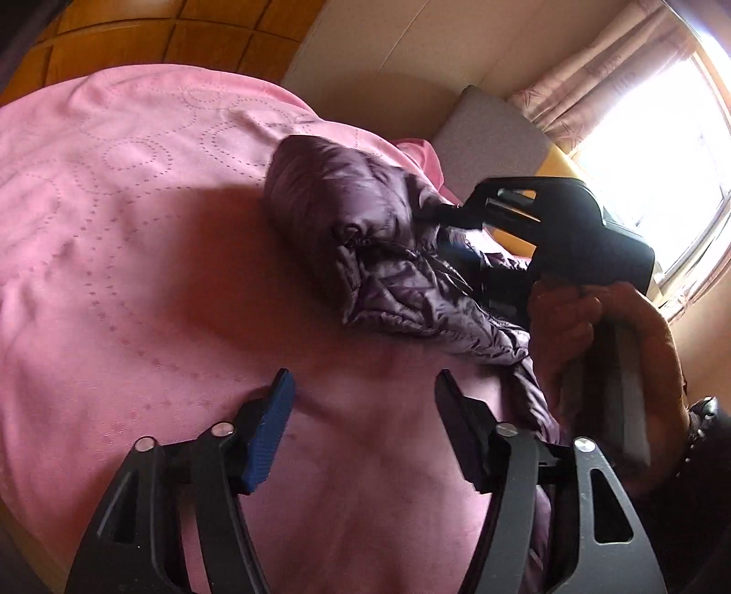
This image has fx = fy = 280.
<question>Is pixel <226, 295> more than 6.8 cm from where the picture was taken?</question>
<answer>Yes.</answer>
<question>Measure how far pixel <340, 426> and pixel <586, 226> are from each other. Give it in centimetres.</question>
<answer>roughly 17.6 cm</answer>
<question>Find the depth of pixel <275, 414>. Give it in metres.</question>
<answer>Depth: 0.092 m.</answer>
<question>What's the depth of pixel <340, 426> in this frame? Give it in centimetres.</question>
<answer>Estimated at 12.6 cm.</answer>
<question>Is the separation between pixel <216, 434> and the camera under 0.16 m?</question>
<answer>Yes.</answer>
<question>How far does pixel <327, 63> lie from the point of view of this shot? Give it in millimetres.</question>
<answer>Close to 980 mm.</answer>
